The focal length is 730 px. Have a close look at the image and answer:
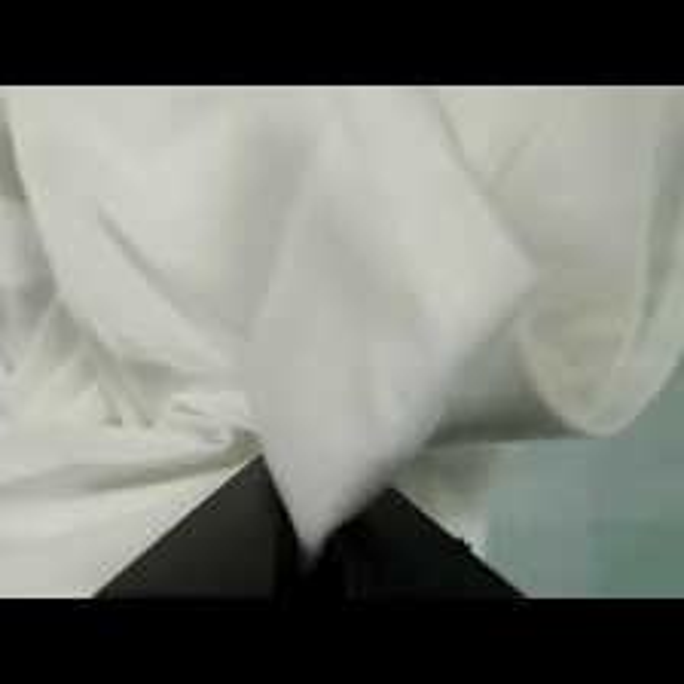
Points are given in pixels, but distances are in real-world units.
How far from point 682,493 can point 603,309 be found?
0.052 meters

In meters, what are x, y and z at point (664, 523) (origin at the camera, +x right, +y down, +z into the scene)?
(0.091, 0.045, 0.192)

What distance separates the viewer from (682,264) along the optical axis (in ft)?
0.631

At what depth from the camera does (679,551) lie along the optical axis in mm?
192

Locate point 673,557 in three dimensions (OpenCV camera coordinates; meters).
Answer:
(0.093, 0.053, 0.192)

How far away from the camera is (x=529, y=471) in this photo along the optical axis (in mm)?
199

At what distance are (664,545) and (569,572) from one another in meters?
0.025

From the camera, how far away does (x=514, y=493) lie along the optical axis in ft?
0.658

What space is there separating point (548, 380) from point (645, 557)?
0.054m

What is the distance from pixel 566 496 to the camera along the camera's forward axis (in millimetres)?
198

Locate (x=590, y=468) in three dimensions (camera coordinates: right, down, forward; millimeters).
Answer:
(73, 31, 196)

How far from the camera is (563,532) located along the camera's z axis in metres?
0.199

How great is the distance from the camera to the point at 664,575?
7.60 inches

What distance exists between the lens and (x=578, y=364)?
7.68 inches

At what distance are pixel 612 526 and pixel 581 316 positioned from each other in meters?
0.057

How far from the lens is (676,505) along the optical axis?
0.191m
